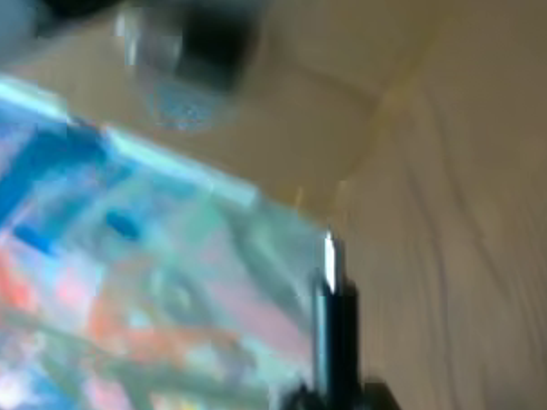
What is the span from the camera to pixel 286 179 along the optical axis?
33.33 inches

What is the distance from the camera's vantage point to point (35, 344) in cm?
109.3

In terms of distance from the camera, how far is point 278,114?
2.600ft

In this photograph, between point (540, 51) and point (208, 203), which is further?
point (208, 203)

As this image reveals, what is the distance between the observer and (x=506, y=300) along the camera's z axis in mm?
357

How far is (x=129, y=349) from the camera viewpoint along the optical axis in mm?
1075

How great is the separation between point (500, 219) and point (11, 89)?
68.5 cm

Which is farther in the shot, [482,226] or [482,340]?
[482,226]

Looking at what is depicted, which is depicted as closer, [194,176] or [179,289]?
[194,176]

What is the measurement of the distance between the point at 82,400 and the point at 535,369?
1.028 m

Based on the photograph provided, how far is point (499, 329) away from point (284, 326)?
676 mm

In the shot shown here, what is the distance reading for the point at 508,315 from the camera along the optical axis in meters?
0.349

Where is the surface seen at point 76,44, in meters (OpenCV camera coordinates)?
(-0.249, -0.205, 0.774)

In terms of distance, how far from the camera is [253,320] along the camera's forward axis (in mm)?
1007

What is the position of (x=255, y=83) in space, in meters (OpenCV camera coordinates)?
(-0.022, -0.158, 0.775)

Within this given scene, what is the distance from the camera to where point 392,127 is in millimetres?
727

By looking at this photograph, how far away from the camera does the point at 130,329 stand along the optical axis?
105.1 centimetres

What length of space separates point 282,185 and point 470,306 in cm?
48.6

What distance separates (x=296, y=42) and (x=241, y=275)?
1.302 ft

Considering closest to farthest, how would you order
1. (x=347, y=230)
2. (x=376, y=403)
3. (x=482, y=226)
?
1. (x=376, y=403)
2. (x=482, y=226)
3. (x=347, y=230)

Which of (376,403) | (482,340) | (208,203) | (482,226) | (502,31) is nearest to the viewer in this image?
(376,403)

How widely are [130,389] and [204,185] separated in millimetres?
484

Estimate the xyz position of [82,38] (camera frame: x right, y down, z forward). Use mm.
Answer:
(-241, -211, 770)
